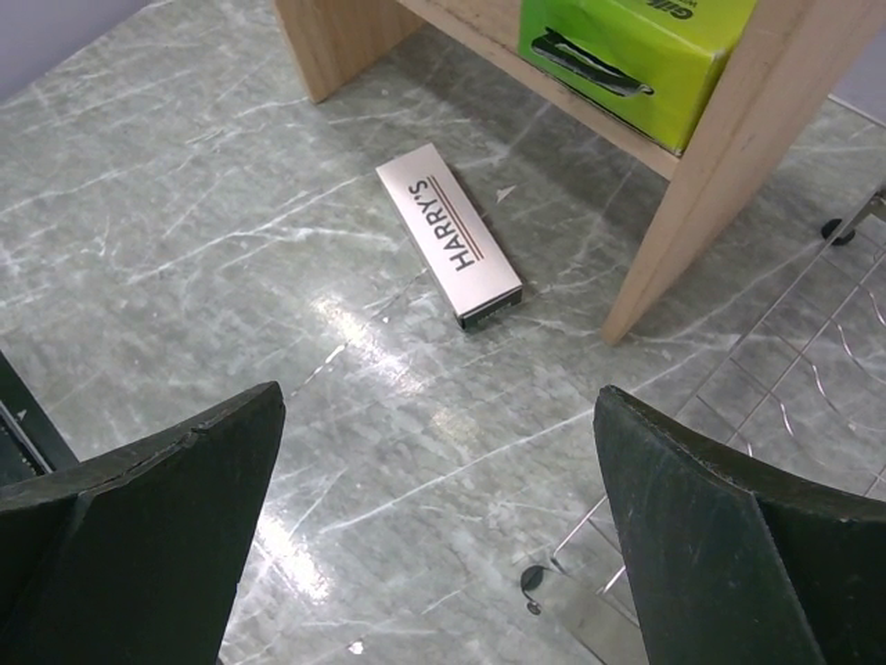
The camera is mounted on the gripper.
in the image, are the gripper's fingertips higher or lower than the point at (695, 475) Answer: Higher
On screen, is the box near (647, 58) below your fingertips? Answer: No
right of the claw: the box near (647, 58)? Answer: Yes
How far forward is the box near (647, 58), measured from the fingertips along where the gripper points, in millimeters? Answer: 142 millimeters
